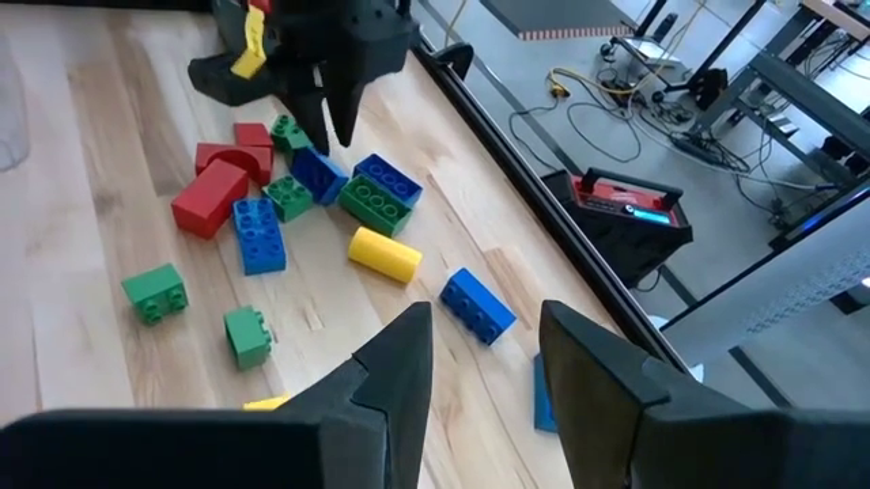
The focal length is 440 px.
Input: Find x, y, z, in centimetres, such that the yellow cylinder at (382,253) is at the fingertip point plus (x, y, z) along the camera axes x right, y down, z forward.
Output: (-6.0, -1.3, 27.1)
